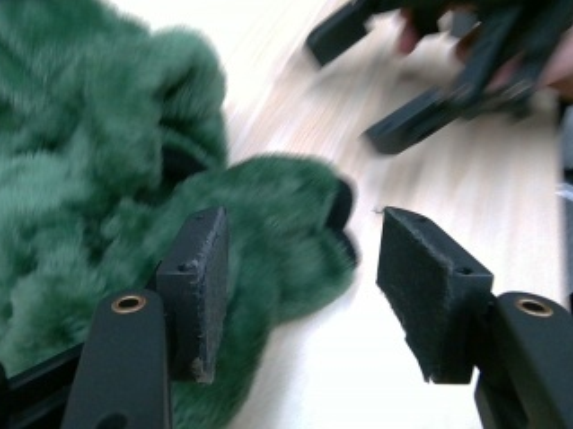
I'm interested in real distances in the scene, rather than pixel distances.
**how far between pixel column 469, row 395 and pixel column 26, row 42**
0.220 metres

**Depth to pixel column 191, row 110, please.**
0.159 metres

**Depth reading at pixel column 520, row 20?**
0.183 metres

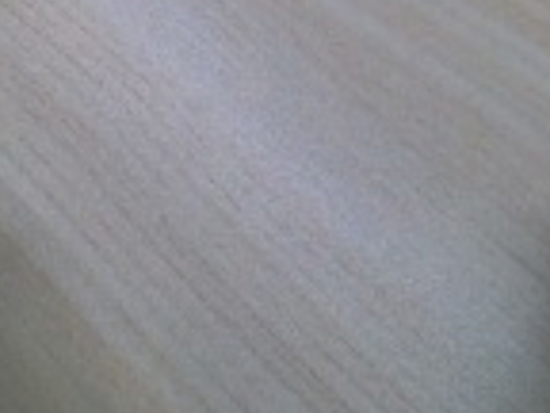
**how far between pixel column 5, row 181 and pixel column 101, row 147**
0.013 metres

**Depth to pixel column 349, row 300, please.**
0.106 metres

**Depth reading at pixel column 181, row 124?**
0.113 metres

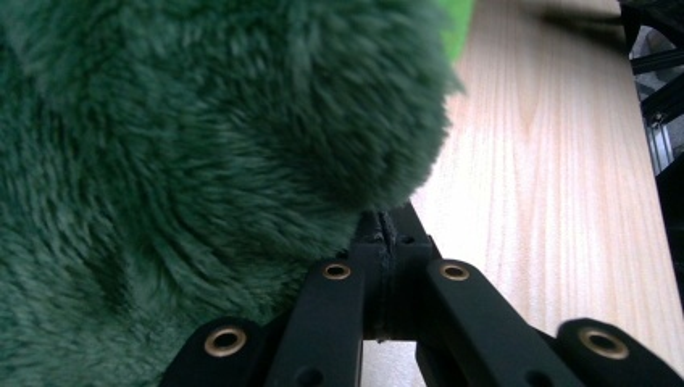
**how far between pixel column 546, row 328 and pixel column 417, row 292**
0.076 metres

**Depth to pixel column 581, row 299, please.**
0.131 metres

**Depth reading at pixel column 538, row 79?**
0.180 metres

